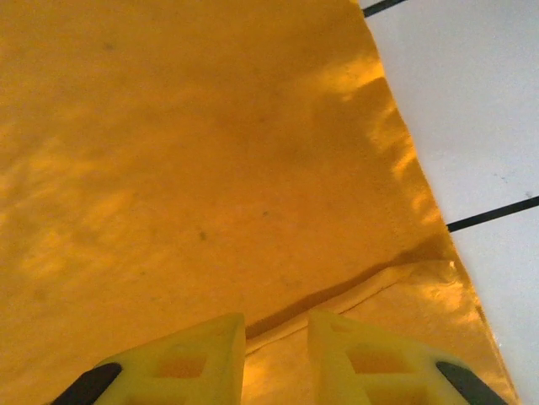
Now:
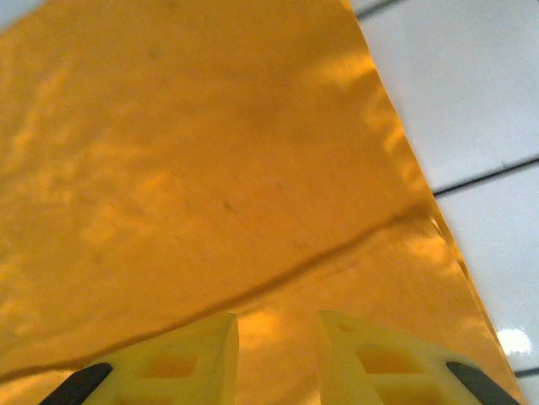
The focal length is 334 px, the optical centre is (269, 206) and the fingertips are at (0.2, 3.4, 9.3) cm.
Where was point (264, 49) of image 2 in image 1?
[248, 46]
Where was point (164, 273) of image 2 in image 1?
[125, 314]
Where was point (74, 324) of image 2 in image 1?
[13, 373]
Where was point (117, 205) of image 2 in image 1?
[64, 231]
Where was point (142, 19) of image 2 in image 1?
out of view
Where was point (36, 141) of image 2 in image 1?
out of view
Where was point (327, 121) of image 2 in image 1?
[324, 138]
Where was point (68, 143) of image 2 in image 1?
[1, 154]
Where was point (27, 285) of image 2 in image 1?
out of view
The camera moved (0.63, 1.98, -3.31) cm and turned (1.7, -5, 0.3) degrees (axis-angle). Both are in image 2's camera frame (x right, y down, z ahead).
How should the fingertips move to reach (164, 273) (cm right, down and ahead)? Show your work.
In image 1: (125, 314)
Lens distortion: small
Without the rotation = (125, 314) rotated by (-1.7, 5, -0.3) degrees = (158, 322)
Disparity in y = 322 - 273 = 49 px
Pixels from centre = 322 - 206 = 116 px
Depth = (focal length · move down - pixels from centre · move ahead) / disparity = (334 · 1.98 - 116 · (-3.31)) / 49 = (661.32 - (-383.96)) / 49 = 1045.28 / 49 = 21.3 cm
Right of the camera = (x - centre x) · depth / focal length = (164 - 269) · 21.3 / 334 = -6.7 cm
Down from the camera = (y - centre y) · depth / focal length = (273 - 206) · 21.3 / 334 = 4.3 cm
From the fingertips = (right, down, depth) - fingertips = (-6.7, 4.3, 21.3) - (0.2, 3.4, 9.3) = (-6.9, 0.9, 12.0) cm
Would closing now pinch that exact spot? no
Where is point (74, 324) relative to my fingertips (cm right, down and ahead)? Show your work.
In image 1: (13, 373)
Lens distortion: small
Without the rotation = (13, 373) rotated by (-1.7, 5, -0.3) degrees = (54, 376)
Disparity in y = 376 - 324 = 52 px
Pixels from centre = 376 - 206 = 170 px
Depth = (focal length · move down - pixels from centre · move ahead) / disparity = (334 · 1.98 - 170 · (-3.31)) / 52 = (661.32 - (-562.7)) / 52 = 1224.02 / 52 = 23.5 cm
Right of the camera ≈ -13.9 cm
Down from the camera ≈ 8.4 cm
From the fingertips = (right, down, depth) - fingertips = (-13.9, 8.4, 23.5) - (0.2, 3.4, 9.3) = (-14.1, 5.0, 14.2) cm
Would closing now pinch that exact spot? no
